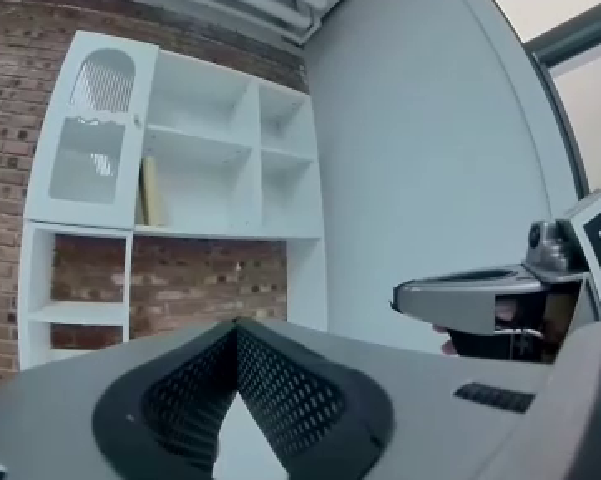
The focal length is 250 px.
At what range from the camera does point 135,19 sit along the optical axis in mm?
797

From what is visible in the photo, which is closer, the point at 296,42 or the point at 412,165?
the point at 412,165

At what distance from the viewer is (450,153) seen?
946 millimetres

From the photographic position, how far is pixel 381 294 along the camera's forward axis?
3.950 ft

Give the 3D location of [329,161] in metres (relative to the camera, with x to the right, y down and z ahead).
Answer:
(0.178, -0.442, 1.419)

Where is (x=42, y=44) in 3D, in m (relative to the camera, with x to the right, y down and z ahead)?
(-1.122, -0.848, 0.514)

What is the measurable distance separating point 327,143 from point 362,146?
0.814 feet

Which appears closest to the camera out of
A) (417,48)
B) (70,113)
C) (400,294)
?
(400,294)

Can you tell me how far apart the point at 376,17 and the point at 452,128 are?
2.636ft

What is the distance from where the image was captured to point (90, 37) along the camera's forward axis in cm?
45.8

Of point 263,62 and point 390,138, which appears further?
point 263,62

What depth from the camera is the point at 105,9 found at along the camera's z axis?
0.684m

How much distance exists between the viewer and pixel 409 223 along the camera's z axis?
3.612 ft

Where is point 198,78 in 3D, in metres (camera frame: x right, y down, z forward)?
(-0.386, -0.639, 0.804)

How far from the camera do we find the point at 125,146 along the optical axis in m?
0.561

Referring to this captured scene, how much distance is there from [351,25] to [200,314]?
1788mm

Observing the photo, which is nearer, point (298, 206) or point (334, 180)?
point (298, 206)

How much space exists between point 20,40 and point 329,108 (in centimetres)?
171.1

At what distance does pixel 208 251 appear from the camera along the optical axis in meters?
1.052

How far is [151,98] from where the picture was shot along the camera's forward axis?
2.640 ft

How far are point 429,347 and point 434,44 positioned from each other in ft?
4.249

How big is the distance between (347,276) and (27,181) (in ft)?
4.940

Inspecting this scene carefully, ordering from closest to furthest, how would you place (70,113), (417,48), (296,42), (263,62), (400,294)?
(400,294) → (70,113) → (417,48) → (263,62) → (296,42)
